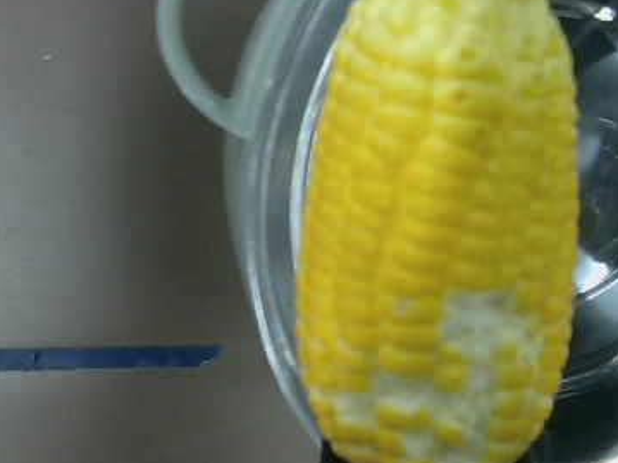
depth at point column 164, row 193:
36.5 cm
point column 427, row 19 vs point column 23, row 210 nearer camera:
point column 427, row 19
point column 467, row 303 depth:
11.9 cm
